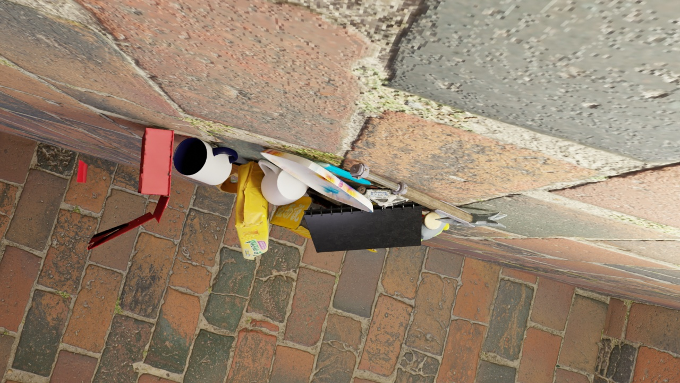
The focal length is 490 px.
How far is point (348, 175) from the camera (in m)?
0.871
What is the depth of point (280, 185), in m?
0.991
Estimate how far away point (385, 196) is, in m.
0.897
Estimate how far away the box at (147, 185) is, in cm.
100.8
